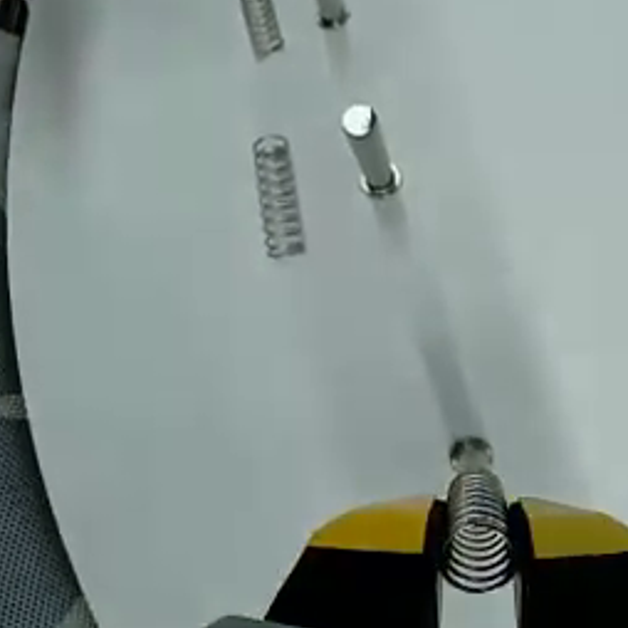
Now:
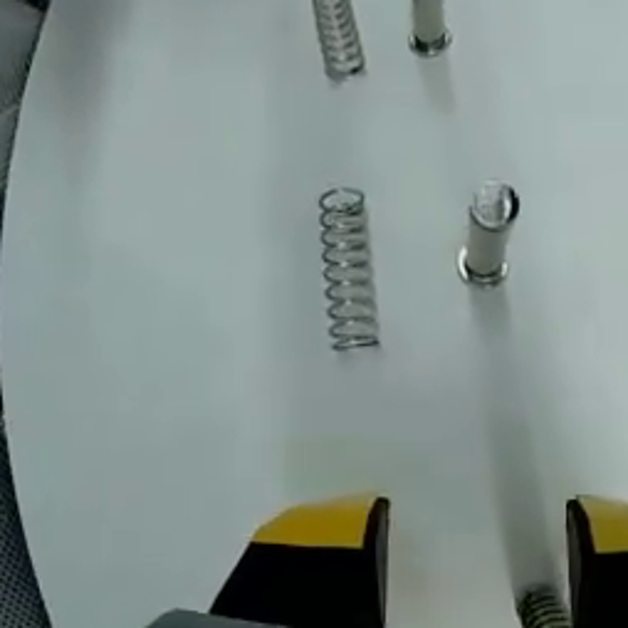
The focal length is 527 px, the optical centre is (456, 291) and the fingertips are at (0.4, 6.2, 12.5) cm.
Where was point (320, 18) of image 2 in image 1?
[247, 10]
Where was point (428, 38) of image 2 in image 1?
[331, 15]
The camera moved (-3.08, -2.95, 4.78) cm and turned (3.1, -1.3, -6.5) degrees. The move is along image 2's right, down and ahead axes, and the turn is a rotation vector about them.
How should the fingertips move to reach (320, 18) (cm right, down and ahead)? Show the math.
In image 1: (247, 10)
Lens distortion: too large to triangulate
Estimated depth ≈ 19.4 cm
Right of the camera ≈ -5.7 cm
Down from the camera ≈ -11.4 cm
Offset = (right, down, depth) - fingertips = (-5.7, -11.4, 19.4) - (0.4, 6.2, 12.5) = (-6.1, -17.6, 6.9) cm
Between the fingers? no
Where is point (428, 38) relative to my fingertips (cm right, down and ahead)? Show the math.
In image 1: (331, 15)
Lens distortion: too large to triangulate
Estimated depth ≈ 18.8 cm
Right of the camera ≈ -1.1 cm
Down from the camera ≈ -9.9 cm
Offset = (right, down, depth) - fingertips = (-1.1, -9.9, 18.8) - (0.4, 6.2, 12.5) = (-1.5, -16.1, 6.3) cm
Between the fingers? no
